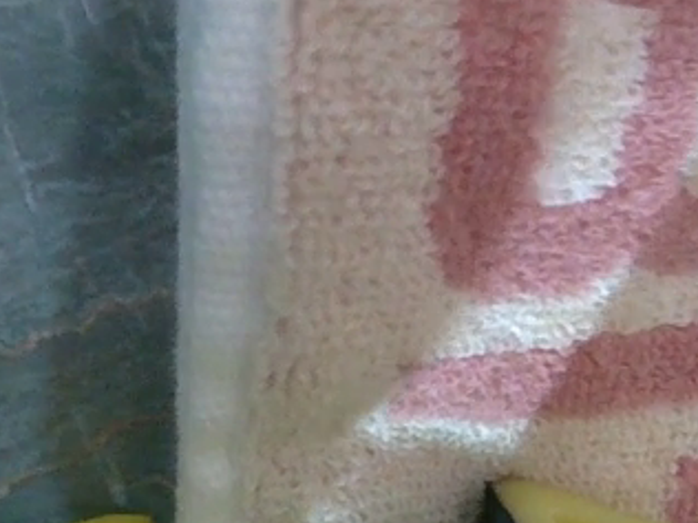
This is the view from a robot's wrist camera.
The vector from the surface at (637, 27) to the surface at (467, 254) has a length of 2.6 centimeters.
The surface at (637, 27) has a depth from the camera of 7.9 centimeters.
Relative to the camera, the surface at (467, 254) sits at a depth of 8.3 centimeters.
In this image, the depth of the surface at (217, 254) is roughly 7.7 centimeters.
